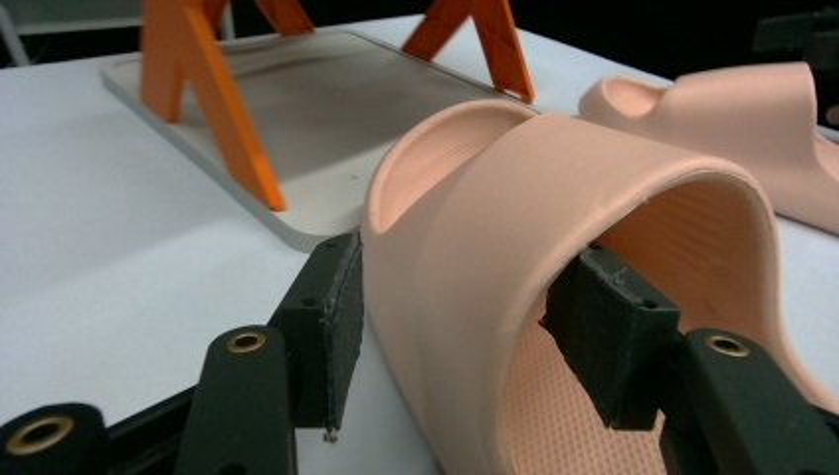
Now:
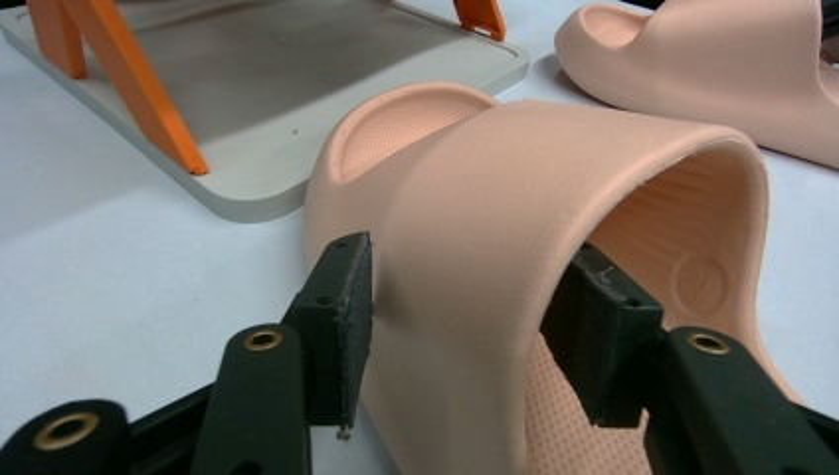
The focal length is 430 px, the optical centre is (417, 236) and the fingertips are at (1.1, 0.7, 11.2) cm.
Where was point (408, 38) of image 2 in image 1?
[447, 97]
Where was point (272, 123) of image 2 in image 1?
[334, 168]
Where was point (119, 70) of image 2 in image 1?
[218, 113]
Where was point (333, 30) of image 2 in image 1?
[382, 87]
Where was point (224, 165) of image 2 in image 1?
[297, 203]
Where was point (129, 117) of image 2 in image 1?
[219, 158]
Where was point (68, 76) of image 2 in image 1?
[162, 119]
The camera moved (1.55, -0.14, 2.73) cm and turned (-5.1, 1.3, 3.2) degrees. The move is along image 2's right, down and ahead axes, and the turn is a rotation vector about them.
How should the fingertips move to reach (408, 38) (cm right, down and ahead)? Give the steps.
In image 1: (447, 97)
Lens distortion: small
Without the rotation = (447, 97) rotated by (5.1, -1.3, -3.2) degrees = (429, 52)
Shift in x = 429 - 408 = 21 px
Pixels from centre = 429 - 417 = 12 px
Depth = (focal length * move right - pixels from centre * move ahead) / shift = (430 * 1.55 - 12 * 2.73) / 21 = (666.5 - 32.76) / 21 = 633.74 / 21 = 30.2 cm
Right of the camera = (x - centre x) * depth / focal length = (408 - 417) * 30.2 / 430 = -0.6 cm
Down from the camera = (y - centre y) * depth / focal length = (38 - 236) * 30.2 / 430 = -13.9 cm
Offset = (right, down, depth) - fingertips = (-0.6, -13.9, 30.2) - (1.1, 0.7, 11.2) = (-1.7, -14.6, 19.0) cm
Between the fingers? no
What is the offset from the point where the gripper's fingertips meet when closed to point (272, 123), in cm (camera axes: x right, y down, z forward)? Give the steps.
In image 1: (334, 168)
Lens distortion: small
Without the rotation = (334, 168) rotated by (5.1, -1.3, -3.2) degrees = (317, 133)
Shift in x = 317 - 272 = 45 px
Pixels from centre = 317 - 417 = -100 px
Depth = (focal length * move right - pixels from centre * move ahead) / shift = (430 * 1.55 - (-100) * 2.73) / 45 = (666.5 - (-273)) / 45 = 939.5 / 45 = 20.9 cm
Right of the camera = (x - centre x) * depth / focal length = (272 - 417) * 20.9 / 430 = -7.0 cm
Down from the camera = (y - centre y) * depth / focal length = (123 - 236) * 20.9 / 430 = -5.5 cm
Offset = (right, down, depth) - fingertips = (-7.0, -5.5, 20.9) - (1.1, 0.7, 11.2) = (-8.1, -6.2, 9.7) cm
Between the fingers? no
